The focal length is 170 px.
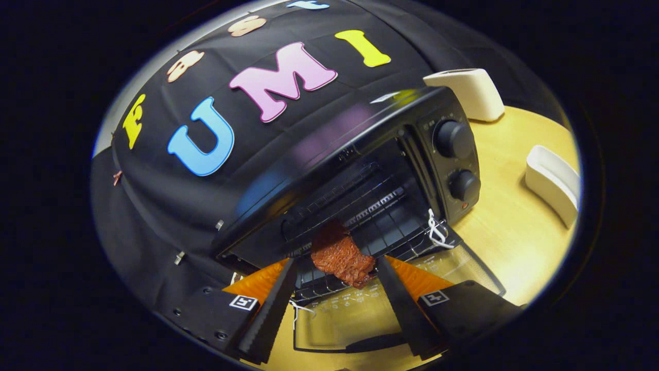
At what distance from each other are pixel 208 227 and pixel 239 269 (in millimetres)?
635

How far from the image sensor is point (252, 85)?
1.530 ft

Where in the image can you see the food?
(342, 258)

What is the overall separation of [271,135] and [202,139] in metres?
0.310

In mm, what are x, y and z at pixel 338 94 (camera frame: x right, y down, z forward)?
(17, -434, 550)

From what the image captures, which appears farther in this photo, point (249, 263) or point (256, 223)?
point (249, 263)

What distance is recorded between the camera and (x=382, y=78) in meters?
0.540

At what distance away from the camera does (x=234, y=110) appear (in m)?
0.498

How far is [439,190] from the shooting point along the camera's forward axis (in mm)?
139

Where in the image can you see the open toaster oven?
(361,170)

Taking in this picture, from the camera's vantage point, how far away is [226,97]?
463 millimetres

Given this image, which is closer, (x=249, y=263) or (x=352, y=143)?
(x=352, y=143)

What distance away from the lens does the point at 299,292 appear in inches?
8.42

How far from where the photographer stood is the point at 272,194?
0.133 metres

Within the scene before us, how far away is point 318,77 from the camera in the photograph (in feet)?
1.652

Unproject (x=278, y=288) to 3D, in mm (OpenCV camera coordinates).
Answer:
(-37, 74, 91)

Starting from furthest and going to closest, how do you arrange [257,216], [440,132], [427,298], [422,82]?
[422,82] > [257,216] > [440,132] > [427,298]

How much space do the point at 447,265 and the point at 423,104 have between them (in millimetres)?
203

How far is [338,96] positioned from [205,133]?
0.566m
